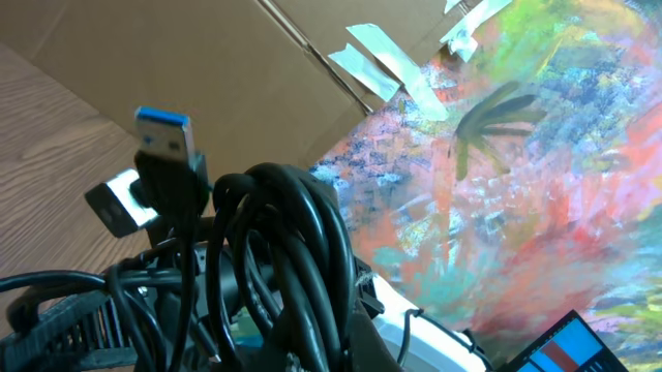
### When you look at this picture and think about how far things are from the camera, which would you say is nearer, the surface at (139, 289) or the surface at (464, 96)?
the surface at (139, 289)

### Can you estimate how far the surface at (148, 312) is from the surface at (618, 131)? I need it in centimeters.
about 120.1 centimeters

### Compare the depth of the surface at (618, 131) and the surface at (262, 91); which is closer to the camera?
the surface at (262, 91)

### I'd like the distance from the camera to the surface at (148, 312). I need it in centimeters.
about 19.7 centimeters

